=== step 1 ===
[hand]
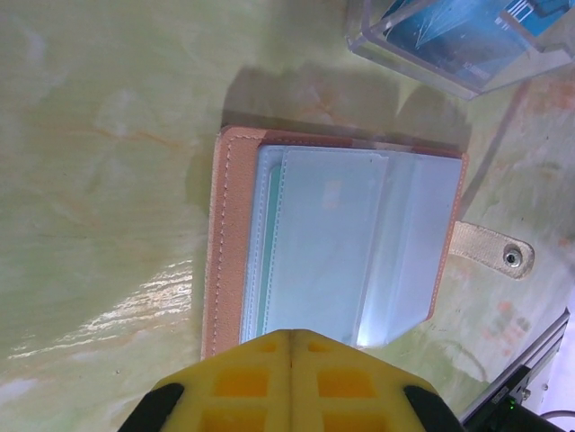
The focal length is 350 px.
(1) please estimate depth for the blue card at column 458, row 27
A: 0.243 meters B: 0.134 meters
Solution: B
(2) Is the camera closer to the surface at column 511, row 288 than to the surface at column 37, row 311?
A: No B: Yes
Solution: A
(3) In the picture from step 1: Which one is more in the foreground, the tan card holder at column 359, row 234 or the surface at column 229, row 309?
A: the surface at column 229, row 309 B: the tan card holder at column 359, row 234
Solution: A
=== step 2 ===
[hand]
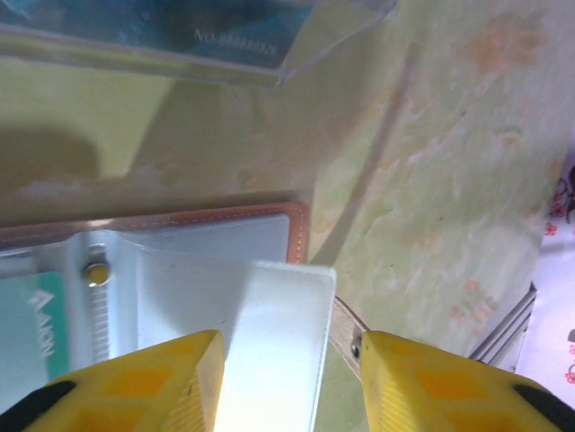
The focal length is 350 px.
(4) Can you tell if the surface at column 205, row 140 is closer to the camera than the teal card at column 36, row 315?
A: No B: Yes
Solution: A
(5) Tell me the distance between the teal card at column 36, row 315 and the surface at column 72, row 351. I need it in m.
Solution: 0.014 meters
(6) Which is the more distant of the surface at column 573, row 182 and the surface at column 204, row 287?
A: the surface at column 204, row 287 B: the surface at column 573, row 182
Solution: B
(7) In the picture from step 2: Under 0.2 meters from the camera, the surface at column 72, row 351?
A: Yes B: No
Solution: A
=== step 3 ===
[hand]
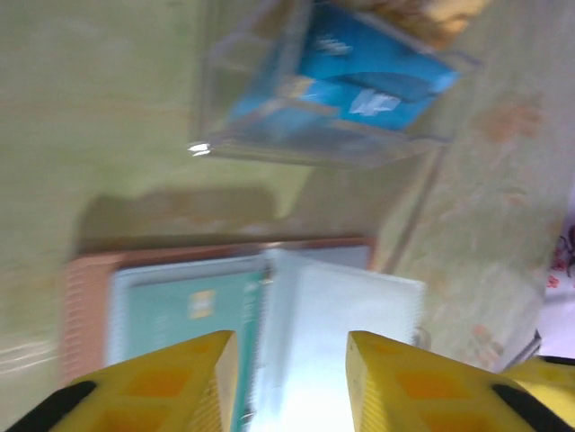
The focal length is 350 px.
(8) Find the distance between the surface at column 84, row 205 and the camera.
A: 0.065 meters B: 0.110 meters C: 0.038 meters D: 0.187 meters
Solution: B
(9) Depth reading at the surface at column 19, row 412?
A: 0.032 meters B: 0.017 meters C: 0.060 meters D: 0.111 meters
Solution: D
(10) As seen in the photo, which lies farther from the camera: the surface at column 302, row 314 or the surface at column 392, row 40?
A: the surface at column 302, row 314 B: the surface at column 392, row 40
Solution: A
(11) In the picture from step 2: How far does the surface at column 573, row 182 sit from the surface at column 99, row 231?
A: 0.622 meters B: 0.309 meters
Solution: A
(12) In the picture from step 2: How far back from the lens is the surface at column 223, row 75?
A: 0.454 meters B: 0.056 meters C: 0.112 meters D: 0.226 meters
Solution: C
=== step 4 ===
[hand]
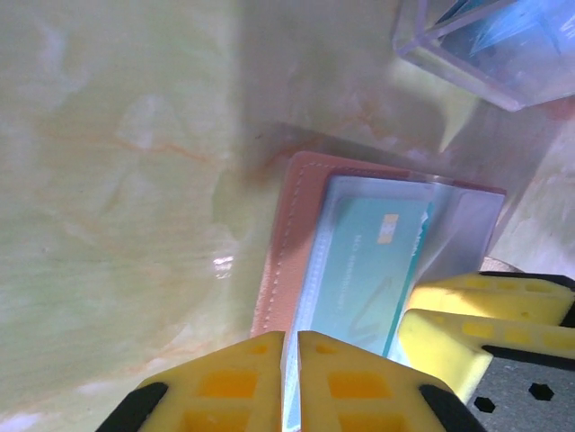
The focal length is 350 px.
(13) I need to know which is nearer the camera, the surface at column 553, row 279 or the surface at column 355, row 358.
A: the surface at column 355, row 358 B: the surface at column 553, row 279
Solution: A
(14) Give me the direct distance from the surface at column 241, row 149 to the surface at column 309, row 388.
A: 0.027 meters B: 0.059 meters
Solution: B
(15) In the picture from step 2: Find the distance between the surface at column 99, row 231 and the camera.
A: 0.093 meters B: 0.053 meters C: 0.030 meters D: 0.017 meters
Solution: A
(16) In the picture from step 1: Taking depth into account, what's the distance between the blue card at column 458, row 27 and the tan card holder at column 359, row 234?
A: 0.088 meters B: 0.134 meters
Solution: A
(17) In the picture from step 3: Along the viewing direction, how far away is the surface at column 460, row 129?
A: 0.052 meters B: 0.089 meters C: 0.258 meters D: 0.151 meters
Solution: C
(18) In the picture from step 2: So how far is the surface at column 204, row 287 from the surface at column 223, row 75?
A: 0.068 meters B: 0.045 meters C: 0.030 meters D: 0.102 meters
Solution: A
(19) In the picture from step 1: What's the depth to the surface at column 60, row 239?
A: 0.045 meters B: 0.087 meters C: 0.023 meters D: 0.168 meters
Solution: B
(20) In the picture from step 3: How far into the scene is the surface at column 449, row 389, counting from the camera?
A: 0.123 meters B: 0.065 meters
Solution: B
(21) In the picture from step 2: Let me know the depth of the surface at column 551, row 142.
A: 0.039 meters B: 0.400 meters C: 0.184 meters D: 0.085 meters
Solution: B
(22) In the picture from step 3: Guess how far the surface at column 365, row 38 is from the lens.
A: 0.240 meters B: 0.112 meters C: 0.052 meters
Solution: B
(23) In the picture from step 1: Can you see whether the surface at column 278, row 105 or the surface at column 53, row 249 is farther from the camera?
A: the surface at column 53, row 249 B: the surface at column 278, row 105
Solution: B
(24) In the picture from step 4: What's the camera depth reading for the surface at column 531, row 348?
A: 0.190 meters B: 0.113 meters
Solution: B
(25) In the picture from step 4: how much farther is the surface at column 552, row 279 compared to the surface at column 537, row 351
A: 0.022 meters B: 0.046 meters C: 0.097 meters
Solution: B
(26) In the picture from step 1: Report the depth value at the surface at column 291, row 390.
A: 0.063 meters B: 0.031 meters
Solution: A
